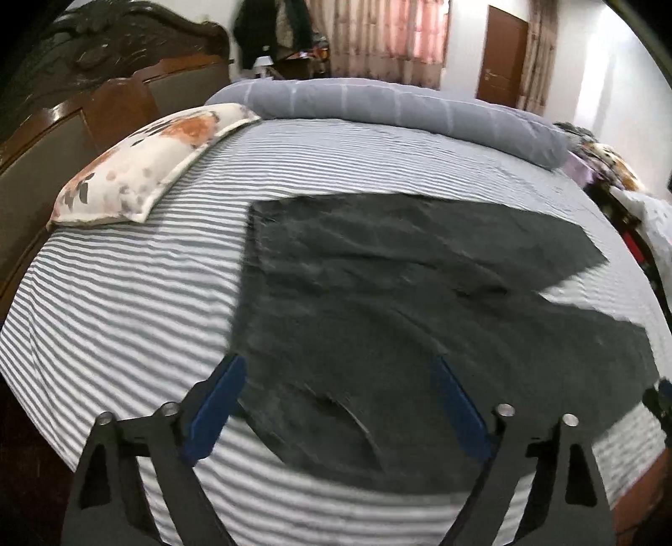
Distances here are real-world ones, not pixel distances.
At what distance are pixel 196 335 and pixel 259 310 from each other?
0.078 metres

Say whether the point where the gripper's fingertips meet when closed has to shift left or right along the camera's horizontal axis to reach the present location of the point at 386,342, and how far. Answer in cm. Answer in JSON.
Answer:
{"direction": "right", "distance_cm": 4.7}

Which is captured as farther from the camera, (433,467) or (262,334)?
(262,334)

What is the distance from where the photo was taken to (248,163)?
20.11 inches

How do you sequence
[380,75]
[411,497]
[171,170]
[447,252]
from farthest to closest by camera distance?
[380,75] → [171,170] → [447,252] → [411,497]

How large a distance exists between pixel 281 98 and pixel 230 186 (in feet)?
1.898

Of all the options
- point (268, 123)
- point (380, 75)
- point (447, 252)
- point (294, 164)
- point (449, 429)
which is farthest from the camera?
point (380, 75)

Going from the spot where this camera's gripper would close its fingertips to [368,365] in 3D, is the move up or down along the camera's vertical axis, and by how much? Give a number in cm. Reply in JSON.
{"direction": "down", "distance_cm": 3.9}

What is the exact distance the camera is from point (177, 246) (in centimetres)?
32.7

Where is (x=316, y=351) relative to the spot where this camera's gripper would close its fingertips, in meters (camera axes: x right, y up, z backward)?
(-0.018, -0.026, -0.095)

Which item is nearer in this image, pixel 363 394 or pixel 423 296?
pixel 363 394

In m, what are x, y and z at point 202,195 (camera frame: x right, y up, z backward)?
(-0.254, 0.165, -0.419)

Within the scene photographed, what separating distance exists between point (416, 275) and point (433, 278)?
2.1 centimetres

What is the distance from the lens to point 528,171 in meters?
0.683

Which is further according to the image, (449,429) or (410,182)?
(410,182)

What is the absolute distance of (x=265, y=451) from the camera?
0.177 m

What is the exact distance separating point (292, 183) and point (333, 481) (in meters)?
0.452

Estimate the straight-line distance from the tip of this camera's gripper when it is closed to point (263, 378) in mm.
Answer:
110

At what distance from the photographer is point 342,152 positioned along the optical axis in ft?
1.842

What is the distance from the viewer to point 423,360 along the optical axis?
227mm

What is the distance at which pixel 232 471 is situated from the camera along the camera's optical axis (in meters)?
0.161

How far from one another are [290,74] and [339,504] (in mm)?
2743

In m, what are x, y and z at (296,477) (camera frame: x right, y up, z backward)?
(-0.033, -0.158, -0.165)

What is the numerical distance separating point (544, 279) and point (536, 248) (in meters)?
0.080

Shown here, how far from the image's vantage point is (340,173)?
1.579 ft

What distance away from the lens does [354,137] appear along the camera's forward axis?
25.58 inches

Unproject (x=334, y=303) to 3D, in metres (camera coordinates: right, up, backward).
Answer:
(-0.003, -0.020, -0.266)
